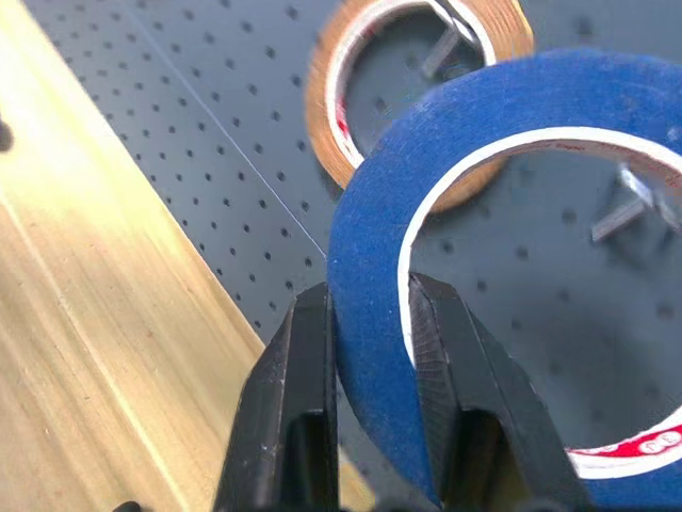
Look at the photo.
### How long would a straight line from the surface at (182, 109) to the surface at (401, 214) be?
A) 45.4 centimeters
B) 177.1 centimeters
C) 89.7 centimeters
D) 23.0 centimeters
D) 23.0 centimeters

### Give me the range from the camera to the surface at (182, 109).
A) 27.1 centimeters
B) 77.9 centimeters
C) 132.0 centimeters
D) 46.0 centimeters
A) 27.1 centimeters

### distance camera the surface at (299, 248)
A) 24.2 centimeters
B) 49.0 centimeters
A) 24.2 centimeters

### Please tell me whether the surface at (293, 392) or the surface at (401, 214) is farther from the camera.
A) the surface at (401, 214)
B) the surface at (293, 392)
A) the surface at (401, 214)

